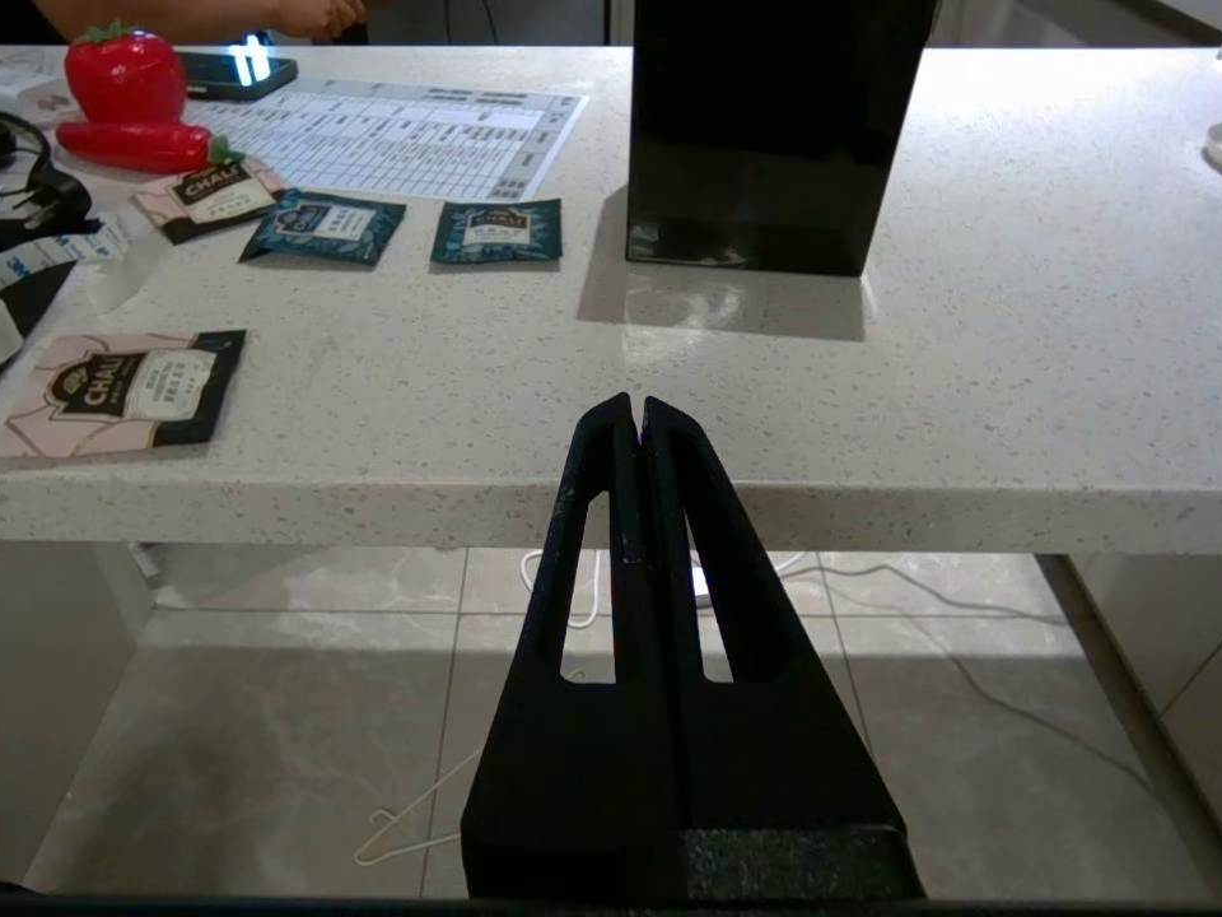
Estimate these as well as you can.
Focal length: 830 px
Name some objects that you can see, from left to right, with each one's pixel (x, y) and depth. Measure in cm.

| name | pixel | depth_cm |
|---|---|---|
| red chili pepper | [116, 73] | 58.5 |
| red chili pepper | [167, 148] | 55.8 |
| pink tea packet | [185, 208] | 52.1 |
| smartphone | [247, 71] | 71.4 |
| blue tea packet | [308, 223] | 49.7 |
| white paper sheet | [458, 144] | 61.6 |
| blue tea packet | [467, 233] | 49.7 |
| black box | [765, 136] | 41.6 |

